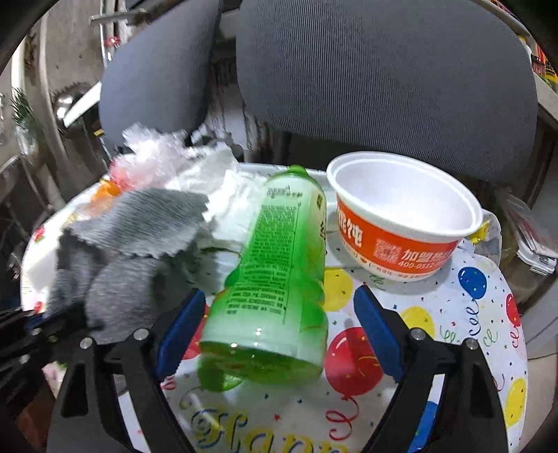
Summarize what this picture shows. A black two-fingered gripper is in front of a green bottle lying on a colorful balloon-print table covering, with a white and orange tub, a gray cloth and crumpled plastic nearby.
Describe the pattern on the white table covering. Colorful balloons and dots
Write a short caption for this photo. Gripper reaching toward a tabletop bottle
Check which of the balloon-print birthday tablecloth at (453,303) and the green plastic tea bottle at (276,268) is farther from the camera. balloon-print birthday tablecloth
